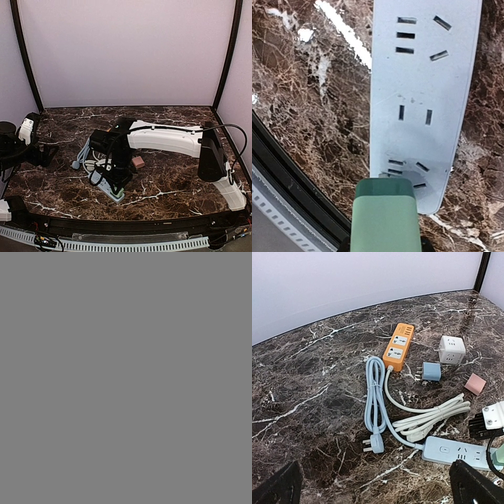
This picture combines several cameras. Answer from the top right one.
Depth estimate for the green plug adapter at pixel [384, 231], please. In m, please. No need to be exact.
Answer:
Looking through the camera, the green plug adapter at pixel [384, 231] is about 0.07 m away.
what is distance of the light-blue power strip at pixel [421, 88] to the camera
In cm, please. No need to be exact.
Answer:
Looking through the camera, the light-blue power strip at pixel [421, 88] is about 9 cm away.
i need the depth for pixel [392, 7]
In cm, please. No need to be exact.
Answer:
The camera sees pixel [392, 7] at a depth of 8 cm.
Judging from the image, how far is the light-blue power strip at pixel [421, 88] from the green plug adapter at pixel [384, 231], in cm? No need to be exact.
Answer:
A straight line from the light-blue power strip at pixel [421, 88] to the green plug adapter at pixel [384, 231] would be 6 cm long.
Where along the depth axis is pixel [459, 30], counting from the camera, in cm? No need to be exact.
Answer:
The camera sees pixel [459, 30] at a depth of 8 cm.
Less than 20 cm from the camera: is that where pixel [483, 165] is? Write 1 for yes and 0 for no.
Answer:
1
